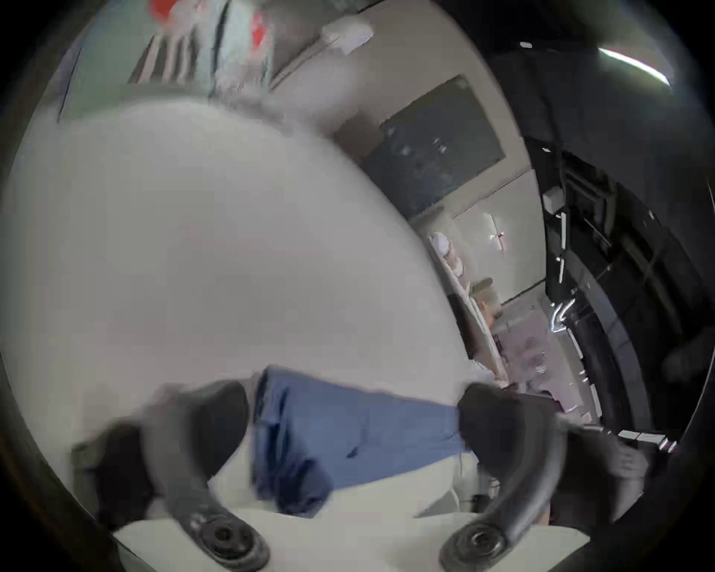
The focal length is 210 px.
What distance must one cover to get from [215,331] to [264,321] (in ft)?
0.186

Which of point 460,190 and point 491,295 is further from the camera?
point 491,295

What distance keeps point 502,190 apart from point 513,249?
1.498m

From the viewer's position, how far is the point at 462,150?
92.57 inches

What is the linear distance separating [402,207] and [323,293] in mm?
3069

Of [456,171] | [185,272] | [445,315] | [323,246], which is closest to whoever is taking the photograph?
[185,272]

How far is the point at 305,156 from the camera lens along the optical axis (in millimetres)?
581

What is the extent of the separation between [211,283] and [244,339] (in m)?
0.064

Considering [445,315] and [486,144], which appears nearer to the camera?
[445,315]

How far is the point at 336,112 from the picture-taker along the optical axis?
6.379 feet

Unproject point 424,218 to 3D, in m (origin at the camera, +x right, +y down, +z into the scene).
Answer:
(1.049, -1.060, 3.121)

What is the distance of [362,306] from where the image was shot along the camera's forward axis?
385 millimetres

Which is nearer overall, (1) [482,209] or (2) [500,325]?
(1) [482,209]

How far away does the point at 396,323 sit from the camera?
463 mm

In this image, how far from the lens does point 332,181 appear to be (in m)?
0.644

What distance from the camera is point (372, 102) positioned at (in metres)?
1.899

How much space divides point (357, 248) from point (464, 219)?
3354 mm

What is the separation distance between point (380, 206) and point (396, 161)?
2003 mm

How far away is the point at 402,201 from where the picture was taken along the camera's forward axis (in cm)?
297.4

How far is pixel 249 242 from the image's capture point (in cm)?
24.4

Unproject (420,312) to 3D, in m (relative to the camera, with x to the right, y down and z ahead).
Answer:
(0.201, 0.085, 0.654)

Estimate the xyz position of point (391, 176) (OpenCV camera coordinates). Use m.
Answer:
(0.466, -1.519, 2.676)

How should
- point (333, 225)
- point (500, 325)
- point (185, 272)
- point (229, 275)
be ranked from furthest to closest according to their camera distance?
point (500, 325), point (333, 225), point (229, 275), point (185, 272)
